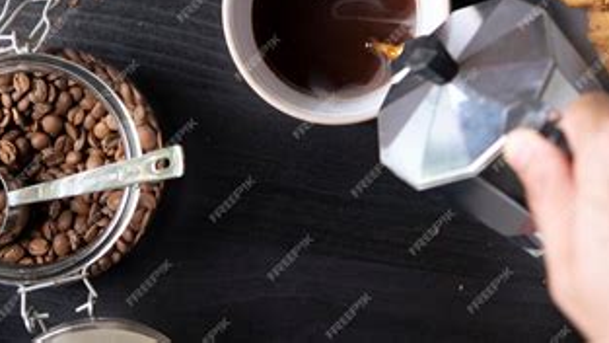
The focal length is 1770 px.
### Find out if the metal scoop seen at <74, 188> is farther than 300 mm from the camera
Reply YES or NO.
YES

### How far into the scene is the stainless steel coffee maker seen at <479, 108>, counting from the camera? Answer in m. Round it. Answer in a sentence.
The distance from the camera to the stainless steel coffee maker seen at <479, 108> is 0.66 m.

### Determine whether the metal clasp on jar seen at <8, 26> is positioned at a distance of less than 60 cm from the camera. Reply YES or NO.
NO

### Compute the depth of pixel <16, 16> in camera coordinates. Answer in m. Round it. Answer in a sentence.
The estimated depth of pixel <16, 16> from the camera is 0.77 m.

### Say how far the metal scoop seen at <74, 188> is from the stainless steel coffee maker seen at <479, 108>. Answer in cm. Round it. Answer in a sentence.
The distance separating the metal scoop seen at <74, 188> and the stainless steel coffee maker seen at <479, 108> is roughly 17 cm.

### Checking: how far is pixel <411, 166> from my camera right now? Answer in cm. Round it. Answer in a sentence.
From where the picture was taken, pixel <411, 166> is about 68 cm away.

